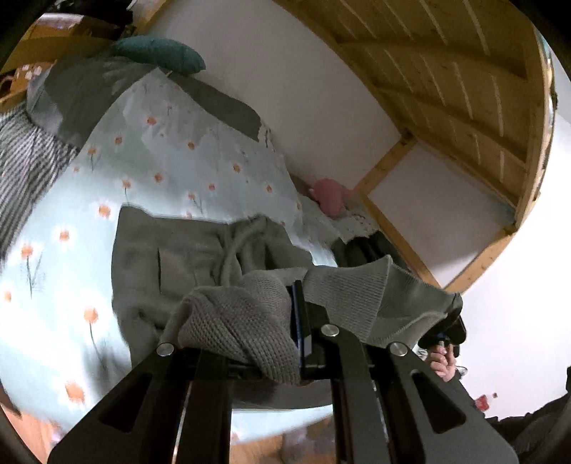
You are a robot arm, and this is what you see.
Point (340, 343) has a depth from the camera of 7.2 cm.
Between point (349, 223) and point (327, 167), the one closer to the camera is point (349, 223).
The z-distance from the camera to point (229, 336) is 6.9 cm.
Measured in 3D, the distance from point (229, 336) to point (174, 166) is 48.0 cm.
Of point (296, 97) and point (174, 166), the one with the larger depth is point (296, 97).
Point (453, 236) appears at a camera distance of 115.1 cm.
